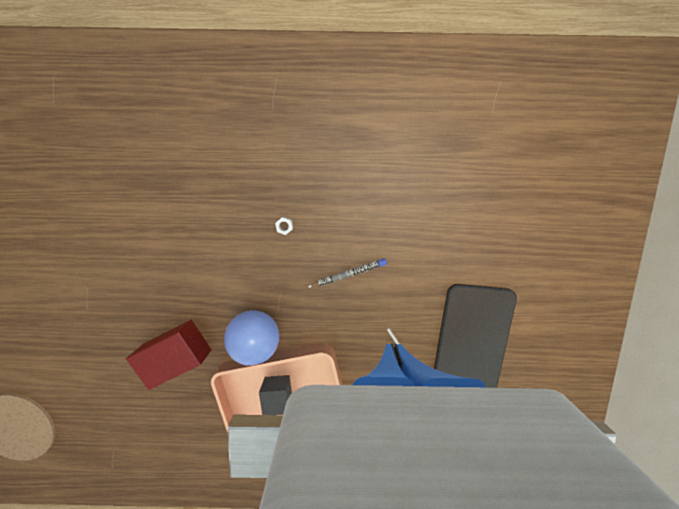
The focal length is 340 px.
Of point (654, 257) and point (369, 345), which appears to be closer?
point (369, 345)

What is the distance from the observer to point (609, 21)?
1051mm

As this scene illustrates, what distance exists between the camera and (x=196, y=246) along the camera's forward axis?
1.223 feet

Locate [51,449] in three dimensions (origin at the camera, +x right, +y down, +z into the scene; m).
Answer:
(-0.365, 0.247, 0.435)

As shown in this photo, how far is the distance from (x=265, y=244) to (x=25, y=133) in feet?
0.864

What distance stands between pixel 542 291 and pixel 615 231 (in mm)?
96

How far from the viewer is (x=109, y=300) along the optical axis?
388mm

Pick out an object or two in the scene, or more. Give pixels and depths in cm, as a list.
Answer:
- ball [251,337]: 33.9 cm
- pen [350,272]: 37.1 cm
- nut [279,227]: 36.1 cm
- block [274,394]: 37.7 cm
- phone [475,332]: 38.5 cm
- coaster [24,428]: 42.3 cm

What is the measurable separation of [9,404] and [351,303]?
0.433m

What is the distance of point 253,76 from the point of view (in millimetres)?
334

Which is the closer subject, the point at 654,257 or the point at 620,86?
the point at 620,86

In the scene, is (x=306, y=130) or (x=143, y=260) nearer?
(x=306, y=130)

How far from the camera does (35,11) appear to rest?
41.56 inches

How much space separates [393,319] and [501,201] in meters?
0.171

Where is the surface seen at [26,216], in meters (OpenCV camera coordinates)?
(-0.334, -0.041, 0.366)

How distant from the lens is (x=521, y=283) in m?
0.380

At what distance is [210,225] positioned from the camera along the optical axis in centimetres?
36.7

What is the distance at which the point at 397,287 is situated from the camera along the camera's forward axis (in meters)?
0.382
